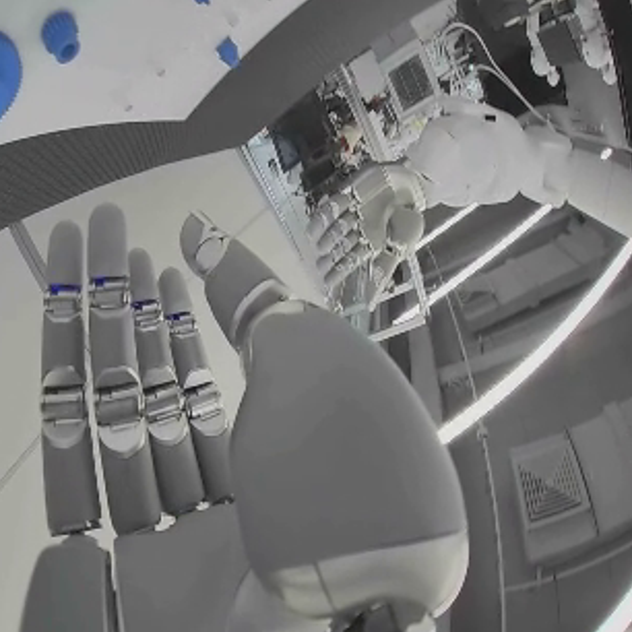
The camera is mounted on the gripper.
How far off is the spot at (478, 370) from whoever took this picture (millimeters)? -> 3154 mm
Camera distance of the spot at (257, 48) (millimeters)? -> 255 mm
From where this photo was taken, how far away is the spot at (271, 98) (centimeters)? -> 44.5 cm
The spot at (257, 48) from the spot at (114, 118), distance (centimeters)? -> 16.8 cm
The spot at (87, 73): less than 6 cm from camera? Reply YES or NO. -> NO
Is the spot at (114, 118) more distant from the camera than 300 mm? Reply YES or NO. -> NO
